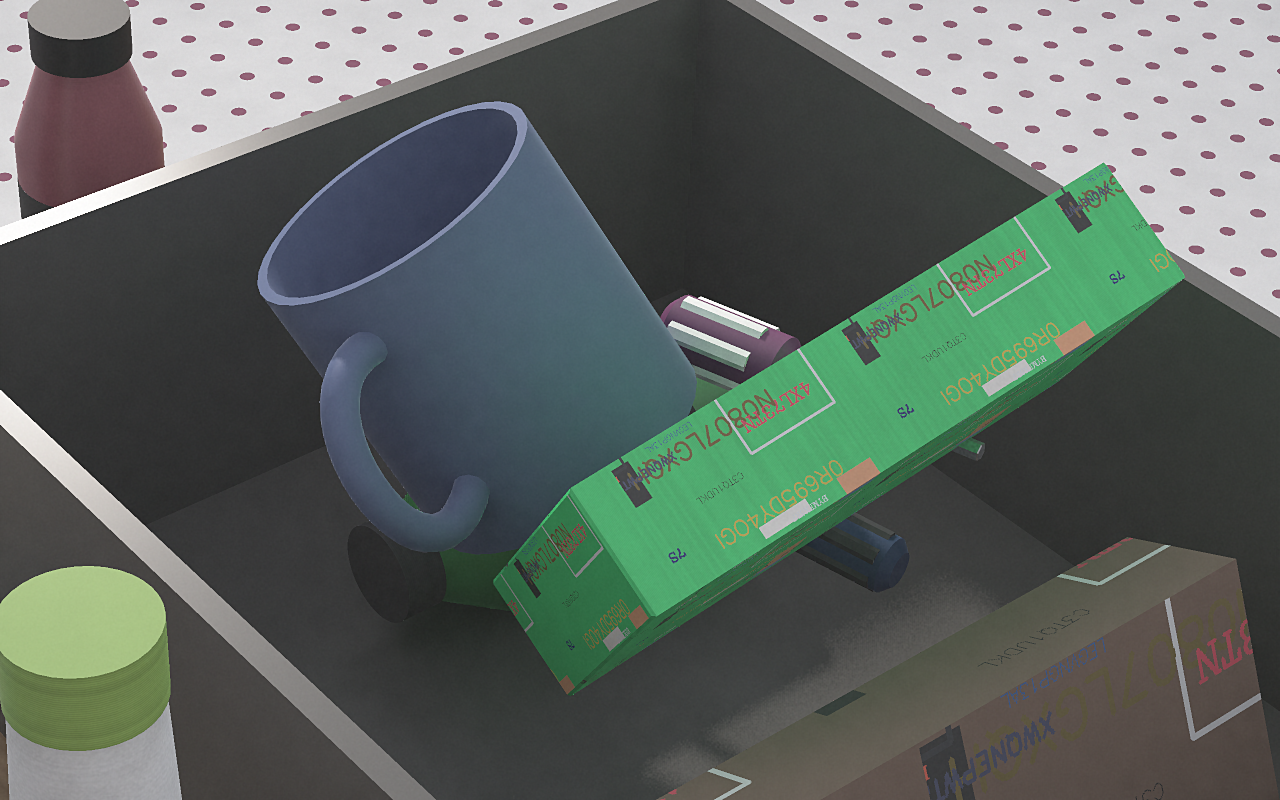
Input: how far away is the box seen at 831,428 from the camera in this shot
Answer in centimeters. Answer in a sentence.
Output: From the lens, the box seen at 831,428 is about 70.8 cm away.
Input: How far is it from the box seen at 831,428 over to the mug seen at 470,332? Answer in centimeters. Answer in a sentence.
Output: In the real scene, the box seen at 831,428 and the mug seen at 470,332 are separated by 10.4 cm, point to point.
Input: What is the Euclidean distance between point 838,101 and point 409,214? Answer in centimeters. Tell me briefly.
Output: The 3D distance between point 838,101 and point 409,214 comes to 15.7 cm.
